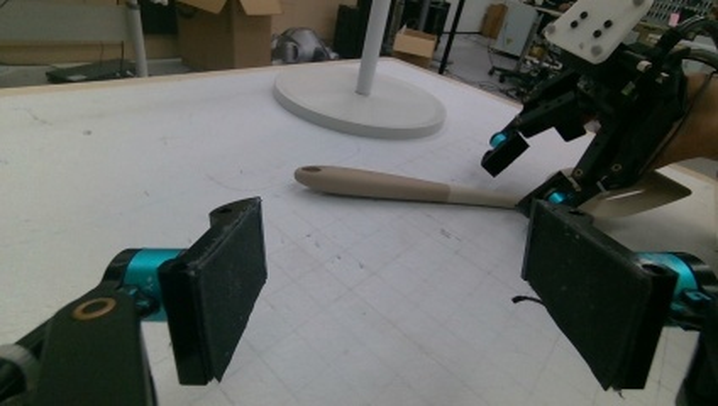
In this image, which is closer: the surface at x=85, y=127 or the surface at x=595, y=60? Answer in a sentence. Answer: In the depth comparison of the surface at x=85, y=127 and the surface at x=595, y=60, the closer one is the surface at x=595, y=60.
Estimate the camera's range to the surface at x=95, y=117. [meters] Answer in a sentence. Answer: In this image, the depth of the surface at x=95, y=117 is roughly 0.306 metres.
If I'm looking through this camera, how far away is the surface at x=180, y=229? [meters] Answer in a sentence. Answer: The distance from the camera to the surface at x=180, y=229 is 0.215 metres.
